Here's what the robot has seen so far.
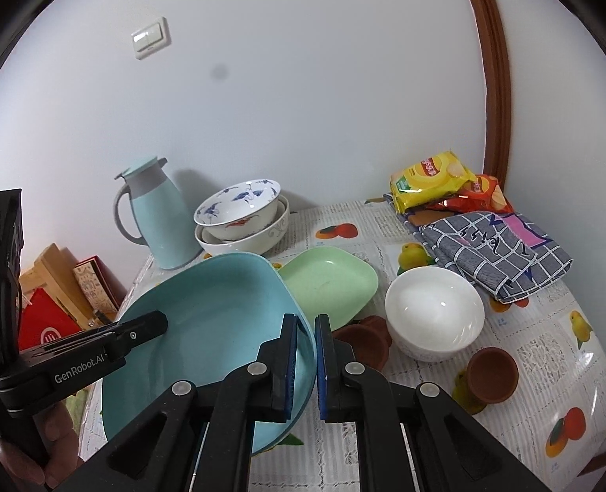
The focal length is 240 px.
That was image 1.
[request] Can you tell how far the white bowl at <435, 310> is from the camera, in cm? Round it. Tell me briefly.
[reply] Roughly 27 cm from the viewpoint.
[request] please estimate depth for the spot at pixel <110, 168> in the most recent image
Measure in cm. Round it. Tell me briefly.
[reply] Approximately 47 cm.
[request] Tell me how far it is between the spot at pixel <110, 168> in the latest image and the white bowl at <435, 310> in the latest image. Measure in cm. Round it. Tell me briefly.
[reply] About 76 cm, straight-line.
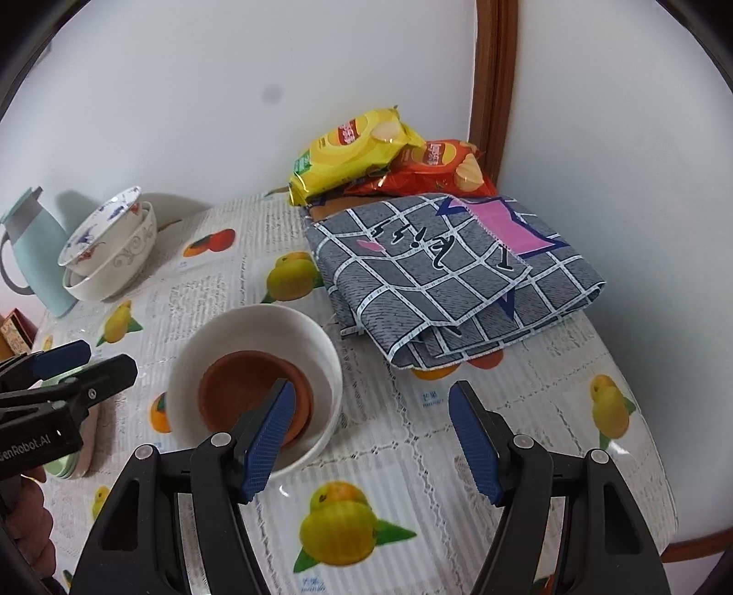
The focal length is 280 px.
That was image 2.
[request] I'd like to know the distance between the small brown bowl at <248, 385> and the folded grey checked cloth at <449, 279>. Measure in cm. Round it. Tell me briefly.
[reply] I'd say 18 cm.
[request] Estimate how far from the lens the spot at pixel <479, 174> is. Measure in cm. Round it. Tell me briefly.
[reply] Depth: 31 cm.
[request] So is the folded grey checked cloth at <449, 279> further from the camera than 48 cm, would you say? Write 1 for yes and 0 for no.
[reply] 0
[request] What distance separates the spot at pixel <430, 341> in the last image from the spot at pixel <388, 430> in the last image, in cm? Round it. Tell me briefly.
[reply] My estimate is 7 cm.
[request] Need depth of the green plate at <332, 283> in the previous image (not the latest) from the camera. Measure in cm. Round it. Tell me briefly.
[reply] 37 cm or so.
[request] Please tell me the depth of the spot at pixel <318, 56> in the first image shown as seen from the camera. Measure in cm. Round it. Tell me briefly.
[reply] I'd say 39 cm.
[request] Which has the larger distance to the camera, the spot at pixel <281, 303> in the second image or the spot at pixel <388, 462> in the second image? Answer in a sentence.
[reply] The spot at pixel <281, 303> in the second image is deeper.
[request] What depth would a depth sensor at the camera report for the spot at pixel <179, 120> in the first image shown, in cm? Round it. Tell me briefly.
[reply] Looks like 44 cm.
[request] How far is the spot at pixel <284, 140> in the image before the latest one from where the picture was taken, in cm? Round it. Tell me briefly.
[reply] 49 cm or so.
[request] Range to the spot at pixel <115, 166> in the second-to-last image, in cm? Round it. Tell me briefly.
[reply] Roughly 47 cm.
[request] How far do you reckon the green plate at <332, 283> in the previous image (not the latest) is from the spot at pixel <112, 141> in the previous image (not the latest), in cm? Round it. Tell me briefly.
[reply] Around 62 cm.
